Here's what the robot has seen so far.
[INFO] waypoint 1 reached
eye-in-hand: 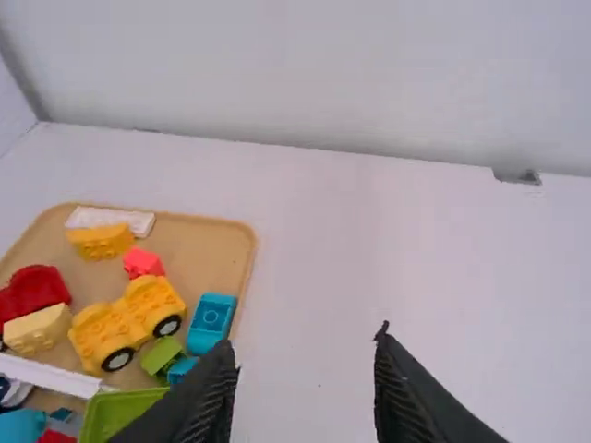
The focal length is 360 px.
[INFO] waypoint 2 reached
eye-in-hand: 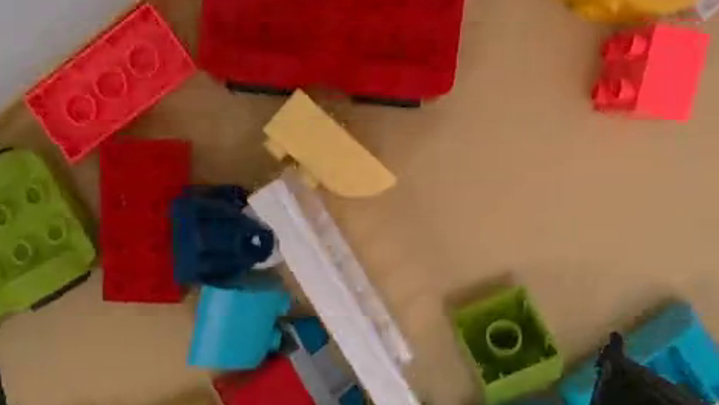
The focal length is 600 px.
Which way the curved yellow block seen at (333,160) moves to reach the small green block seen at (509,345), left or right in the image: right.
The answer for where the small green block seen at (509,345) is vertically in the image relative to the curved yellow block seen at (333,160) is down.
